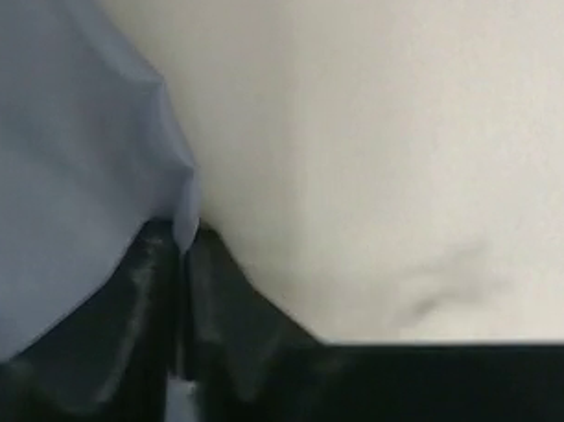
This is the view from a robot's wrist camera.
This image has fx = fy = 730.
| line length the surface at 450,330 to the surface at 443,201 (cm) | 3.1 |
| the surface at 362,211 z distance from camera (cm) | 15.0 |
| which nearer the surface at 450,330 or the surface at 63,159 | surface at 63,159 |
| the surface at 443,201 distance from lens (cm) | 15.1 |
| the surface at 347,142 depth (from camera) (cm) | 14.4 |
